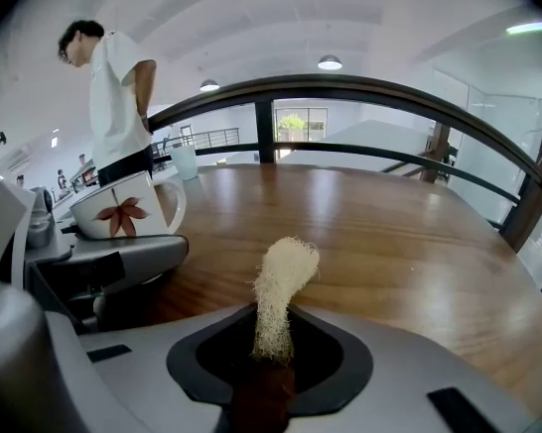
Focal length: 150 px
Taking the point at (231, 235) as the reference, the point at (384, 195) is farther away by 7.6 centimetres.
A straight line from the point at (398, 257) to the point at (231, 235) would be 20.3 centimetres long.
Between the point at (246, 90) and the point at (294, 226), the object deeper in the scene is the point at (246, 90).
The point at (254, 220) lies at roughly 21.5 centimetres from the camera.
